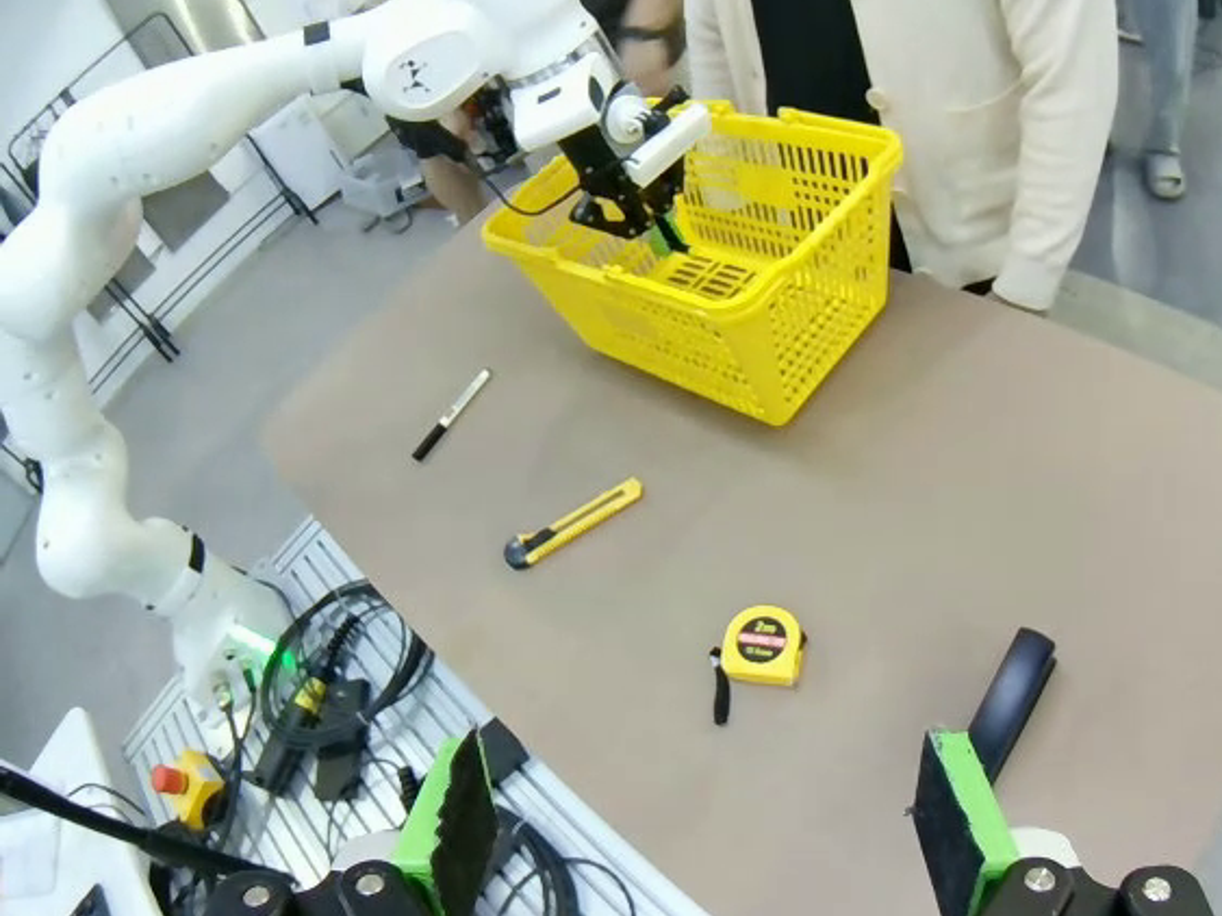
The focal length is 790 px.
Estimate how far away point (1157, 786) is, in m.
0.448
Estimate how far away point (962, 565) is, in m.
0.591
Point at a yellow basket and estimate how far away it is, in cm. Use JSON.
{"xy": [745, 322], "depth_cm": 57.0}
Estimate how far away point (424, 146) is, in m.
2.348
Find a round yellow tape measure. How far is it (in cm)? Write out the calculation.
Position in the image: (765, 639)
Opposite edges: (717, 676), (800, 629)
Size in the image = sqrt((800 - 717)^2 + (676 - 629)^2) = 95 px
Physical size: about 7.4 cm
Depth = focal length * physical size / size in the image = 790 * 7.4 / 95 = 61.5 cm
